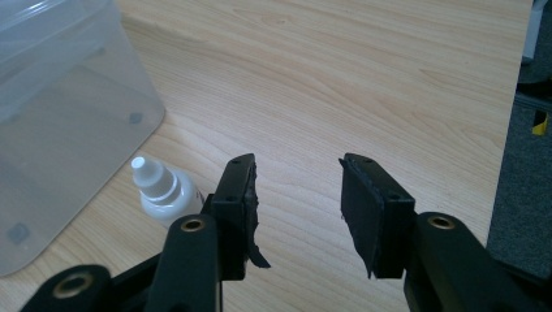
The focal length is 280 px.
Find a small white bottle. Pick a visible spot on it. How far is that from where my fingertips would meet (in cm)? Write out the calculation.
Where the fingertips would meet: pixel (297, 172), depth ≈ 11.2 cm
Small white bottle: pixel (171, 198), depth ≈ 14.9 cm
Ahead = object depth - fingertip depth = 14.9 - 11.2 = 3.7 cm
Right of the fingertips ≈ -6.4 cm
Down from the fingertips ≈ 1.6 cm
Straight-line distance = √(ahead² + right² + down²) = √(3.7² + (-6.4)² + 1.6²) = 7.6 cm
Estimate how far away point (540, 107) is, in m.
1.043
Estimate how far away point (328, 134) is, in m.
0.235
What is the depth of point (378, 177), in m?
0.082
